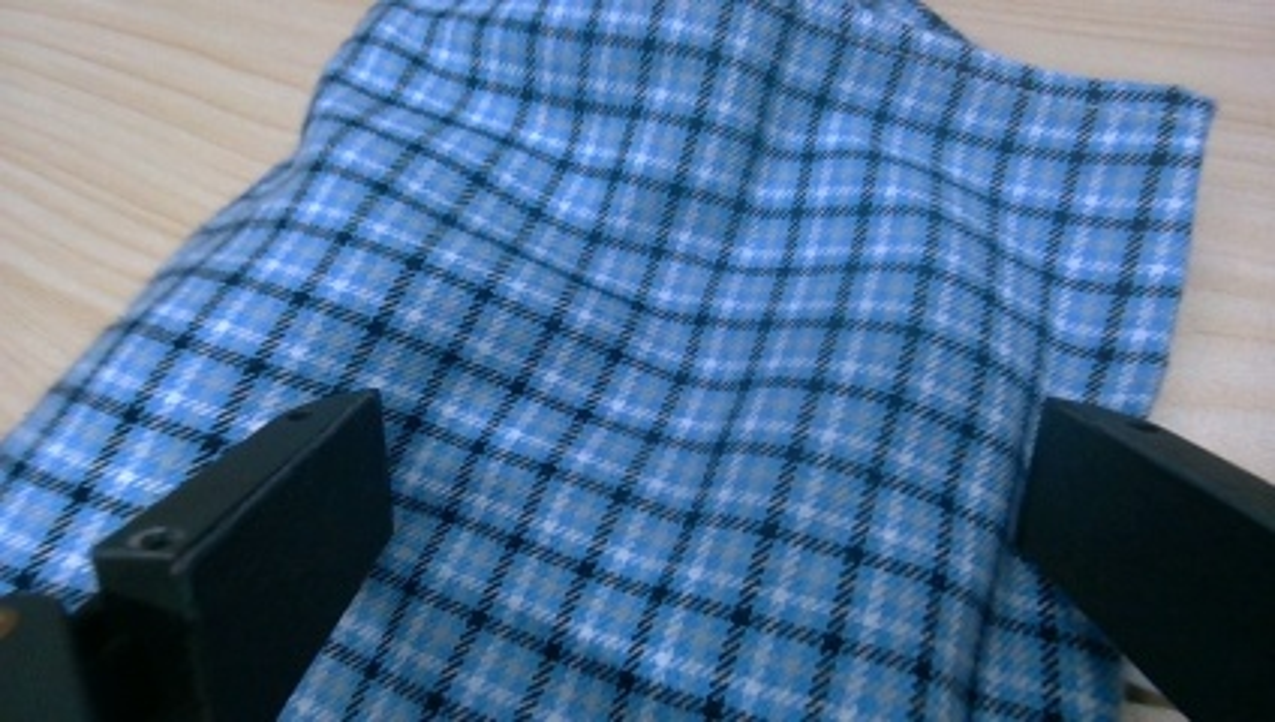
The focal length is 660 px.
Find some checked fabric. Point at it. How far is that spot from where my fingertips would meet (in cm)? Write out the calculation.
Where the fingertips would meet: pixel (688, 399), depth ≈ 11.2 cm
Checked fabric: pixel (708, 374), depth ≈ 10.1 cm
Forward = object depth - fingertip depth = 10.1 - 11.2 = -1.1 cm
Right of the fingertips ≈ 0.2 cm
Down from the fingertips ≈ -0.4 cm
Total distance = sqrt(forward^2 + right^2 + down^2) = sqrt((-1.1)^2 + 0.2^2 + (-0.4)^2) = 1.2 cm
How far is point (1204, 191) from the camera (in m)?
0.122
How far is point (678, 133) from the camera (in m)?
0.108
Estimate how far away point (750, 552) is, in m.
0.083
